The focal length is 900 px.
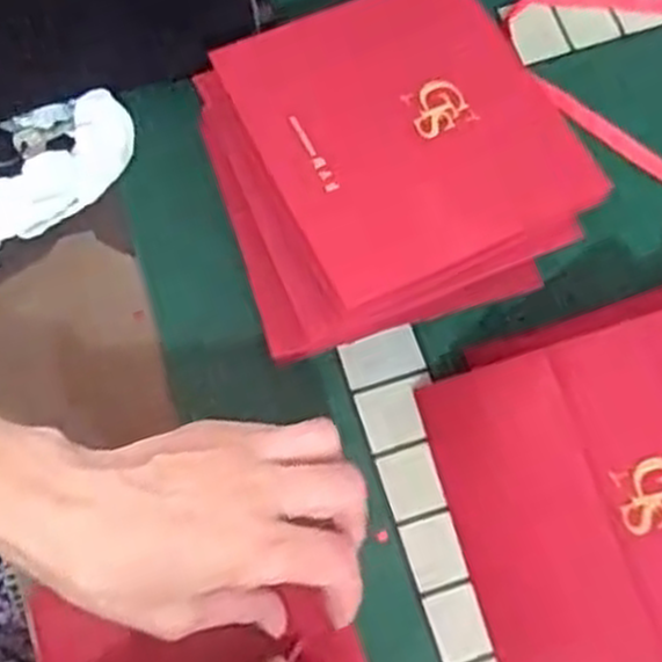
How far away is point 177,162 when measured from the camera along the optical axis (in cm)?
46.3

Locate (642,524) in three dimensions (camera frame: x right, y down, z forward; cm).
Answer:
(12.7, 7.6, 41.2)

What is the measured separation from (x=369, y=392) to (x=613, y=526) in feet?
0.39

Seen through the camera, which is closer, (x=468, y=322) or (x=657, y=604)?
(x=657, y=604)

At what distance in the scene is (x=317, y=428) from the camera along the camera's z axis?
383 mm

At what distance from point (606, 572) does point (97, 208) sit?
0.956 ft

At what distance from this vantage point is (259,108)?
420 millimetres

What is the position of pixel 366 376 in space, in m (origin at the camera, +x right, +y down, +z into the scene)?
(0.016, 0.019, 0.461)

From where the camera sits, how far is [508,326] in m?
0.47

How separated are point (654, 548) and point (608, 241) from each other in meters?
0.15

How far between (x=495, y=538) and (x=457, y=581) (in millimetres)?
26

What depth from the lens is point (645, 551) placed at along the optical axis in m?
0.41

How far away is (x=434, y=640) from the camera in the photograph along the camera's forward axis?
439 millimetres

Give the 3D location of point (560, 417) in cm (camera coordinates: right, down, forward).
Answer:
(9.9, 3.5, 42.4)

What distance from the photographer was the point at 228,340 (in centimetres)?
45.9

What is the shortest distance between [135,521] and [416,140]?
20.7cm

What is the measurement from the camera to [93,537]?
0.34 m

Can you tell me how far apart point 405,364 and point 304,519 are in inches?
4.74

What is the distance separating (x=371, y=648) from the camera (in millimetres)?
430
